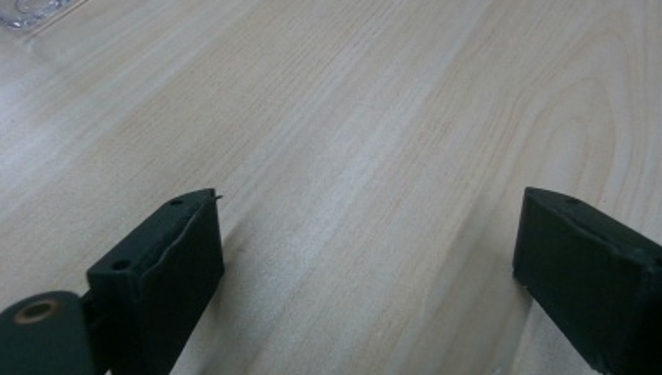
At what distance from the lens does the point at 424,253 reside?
0.107m

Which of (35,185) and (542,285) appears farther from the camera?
(35,185)

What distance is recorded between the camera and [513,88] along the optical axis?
0.137 m

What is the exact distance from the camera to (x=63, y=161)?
0.124 m

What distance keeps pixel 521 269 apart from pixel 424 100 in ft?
0.218

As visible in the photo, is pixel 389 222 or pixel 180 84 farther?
pixel 180 84

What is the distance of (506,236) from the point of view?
0.359 ft

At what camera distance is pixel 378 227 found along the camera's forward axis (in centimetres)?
11.1

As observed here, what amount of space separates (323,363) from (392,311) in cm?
2.2

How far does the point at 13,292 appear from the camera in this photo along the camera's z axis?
0.104 m

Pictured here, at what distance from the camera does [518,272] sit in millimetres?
101

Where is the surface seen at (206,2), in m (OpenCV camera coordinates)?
(-0.053, -0.079, 0.162)

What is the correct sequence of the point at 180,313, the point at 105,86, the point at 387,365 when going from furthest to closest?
the point at 105,86 → the point at 387,365 → the point at 180,313

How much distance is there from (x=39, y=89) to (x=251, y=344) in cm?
12.2

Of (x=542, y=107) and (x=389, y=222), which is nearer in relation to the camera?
(x=389, y=222)

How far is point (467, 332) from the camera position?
0.319 feet

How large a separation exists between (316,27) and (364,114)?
0.049 m

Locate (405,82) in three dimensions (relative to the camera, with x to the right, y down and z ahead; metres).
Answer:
(0.027, -0.039, 0.139)

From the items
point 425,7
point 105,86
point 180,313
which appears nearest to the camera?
point 180,313

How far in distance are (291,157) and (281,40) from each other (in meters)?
0.056

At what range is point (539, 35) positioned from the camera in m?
0.151

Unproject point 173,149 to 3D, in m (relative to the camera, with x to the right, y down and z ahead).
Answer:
(-0.052, -0.013, 0.126)

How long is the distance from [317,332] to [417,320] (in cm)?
2.6
